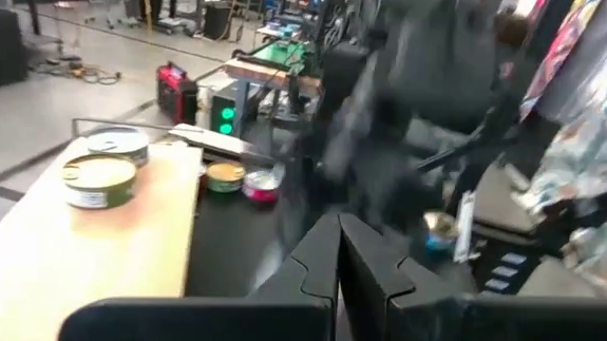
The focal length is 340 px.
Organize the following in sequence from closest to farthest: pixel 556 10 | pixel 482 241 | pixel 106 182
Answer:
1. pixel 106 182
2. pixel 556 10
3. pixel 482 241

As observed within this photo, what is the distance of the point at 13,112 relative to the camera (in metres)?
2.68

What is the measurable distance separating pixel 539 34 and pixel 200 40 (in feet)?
19.07

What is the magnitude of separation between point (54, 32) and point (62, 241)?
5.31 m

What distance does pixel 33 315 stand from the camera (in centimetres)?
29.7

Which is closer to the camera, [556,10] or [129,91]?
[556,10]

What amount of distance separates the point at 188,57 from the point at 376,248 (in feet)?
17.26

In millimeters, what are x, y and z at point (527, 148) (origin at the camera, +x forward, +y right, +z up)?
(3628, 2424, 240)

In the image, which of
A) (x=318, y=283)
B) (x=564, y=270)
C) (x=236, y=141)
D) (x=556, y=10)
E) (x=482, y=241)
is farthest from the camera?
(x=564, y=270)

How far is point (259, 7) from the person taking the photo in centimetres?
530.3

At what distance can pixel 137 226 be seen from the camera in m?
0.42

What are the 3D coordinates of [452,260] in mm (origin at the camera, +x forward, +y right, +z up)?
(722, 319, -192)

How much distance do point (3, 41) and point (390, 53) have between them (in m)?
3.89

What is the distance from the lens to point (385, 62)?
0.20 metres

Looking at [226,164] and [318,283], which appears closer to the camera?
[318,283]

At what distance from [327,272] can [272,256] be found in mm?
582

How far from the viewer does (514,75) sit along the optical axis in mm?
649

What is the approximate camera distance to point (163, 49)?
16.523ft

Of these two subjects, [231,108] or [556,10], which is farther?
[231,108]

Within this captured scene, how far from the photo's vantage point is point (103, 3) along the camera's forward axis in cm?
546.7

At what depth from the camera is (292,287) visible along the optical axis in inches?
2.40

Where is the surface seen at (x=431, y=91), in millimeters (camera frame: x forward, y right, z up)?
(204, 77, 48)

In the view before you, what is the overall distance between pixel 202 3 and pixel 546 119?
5.02 metres
